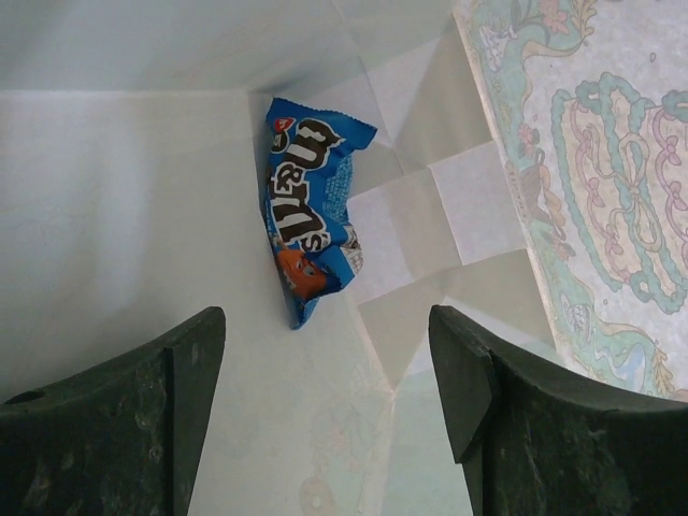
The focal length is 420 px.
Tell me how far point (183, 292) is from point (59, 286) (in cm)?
4.8

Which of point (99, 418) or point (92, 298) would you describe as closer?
point (99, 418)

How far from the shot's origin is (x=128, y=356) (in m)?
0.10

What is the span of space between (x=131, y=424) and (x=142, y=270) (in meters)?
0.07

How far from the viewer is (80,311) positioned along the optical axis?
4.52 inches

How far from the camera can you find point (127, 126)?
0.453 feet

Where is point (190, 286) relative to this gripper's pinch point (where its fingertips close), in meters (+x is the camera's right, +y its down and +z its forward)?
(-0.052, -0.008, 0.010)

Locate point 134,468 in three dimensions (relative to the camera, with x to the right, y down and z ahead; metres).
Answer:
(-0.042, 0.041, 0.082)

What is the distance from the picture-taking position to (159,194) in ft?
0.49

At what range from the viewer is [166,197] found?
152 mm

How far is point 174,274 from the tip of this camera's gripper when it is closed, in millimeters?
56

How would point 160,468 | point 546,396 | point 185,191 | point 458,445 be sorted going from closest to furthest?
point 546,396
point 160,468
point 458,445
point 185,191

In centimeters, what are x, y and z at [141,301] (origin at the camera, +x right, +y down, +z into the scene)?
(-6.6, 1.3, 13.6)

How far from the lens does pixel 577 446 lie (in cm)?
5.8

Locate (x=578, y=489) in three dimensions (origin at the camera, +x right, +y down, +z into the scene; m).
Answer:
(0.035, 0.034, 0.062)

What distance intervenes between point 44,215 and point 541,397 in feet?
0.40

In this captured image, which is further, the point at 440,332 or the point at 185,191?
the point at 185,191

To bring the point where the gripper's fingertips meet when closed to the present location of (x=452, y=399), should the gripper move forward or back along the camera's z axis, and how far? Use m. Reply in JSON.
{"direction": "back", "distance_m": 0.029}

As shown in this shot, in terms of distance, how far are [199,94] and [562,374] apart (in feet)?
0.55

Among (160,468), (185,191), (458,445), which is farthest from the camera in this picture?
(185,191)

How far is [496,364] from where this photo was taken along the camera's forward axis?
9.1 centimetres

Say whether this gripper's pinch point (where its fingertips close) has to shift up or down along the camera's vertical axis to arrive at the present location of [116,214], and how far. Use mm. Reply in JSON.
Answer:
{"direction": "up", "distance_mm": 32}

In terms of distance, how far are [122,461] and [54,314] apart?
51mm

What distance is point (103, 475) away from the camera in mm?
71

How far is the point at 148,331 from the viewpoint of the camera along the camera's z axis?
13.7 centimetres

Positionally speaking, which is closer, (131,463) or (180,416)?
(131,463)

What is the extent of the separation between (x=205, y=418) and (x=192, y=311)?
46 mm
